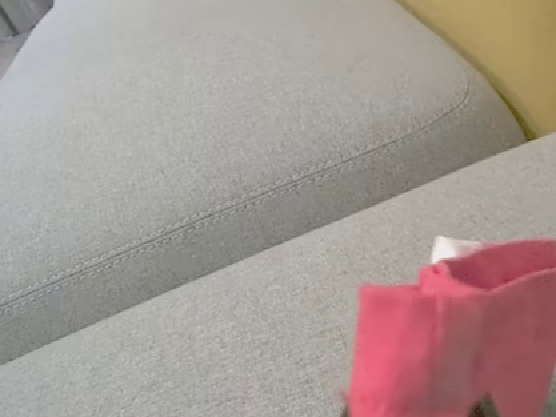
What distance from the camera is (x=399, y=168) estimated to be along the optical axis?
497 mm

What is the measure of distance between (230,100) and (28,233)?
190 millimetres

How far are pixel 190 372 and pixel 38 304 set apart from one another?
0.850 ft

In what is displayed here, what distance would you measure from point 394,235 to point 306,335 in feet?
0.29

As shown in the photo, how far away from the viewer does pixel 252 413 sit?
10.02 inches

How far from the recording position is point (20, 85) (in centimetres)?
90.6

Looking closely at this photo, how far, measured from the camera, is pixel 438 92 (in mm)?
527

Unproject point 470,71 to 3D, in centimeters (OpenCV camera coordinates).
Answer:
(15.8, -11.4, 54.6)

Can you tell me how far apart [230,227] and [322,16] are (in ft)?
1.02

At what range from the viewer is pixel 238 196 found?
1.662 feet

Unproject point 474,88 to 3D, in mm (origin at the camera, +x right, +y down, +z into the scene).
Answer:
(156, -97, 527)

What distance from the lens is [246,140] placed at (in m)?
0.54

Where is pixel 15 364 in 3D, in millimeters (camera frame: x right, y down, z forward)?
(-135, 82, 365)

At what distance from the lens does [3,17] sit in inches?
134.06

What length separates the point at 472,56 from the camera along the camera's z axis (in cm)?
59.9

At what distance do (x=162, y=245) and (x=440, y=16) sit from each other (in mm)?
367

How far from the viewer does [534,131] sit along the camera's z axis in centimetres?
52.8

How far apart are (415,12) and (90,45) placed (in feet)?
1.34
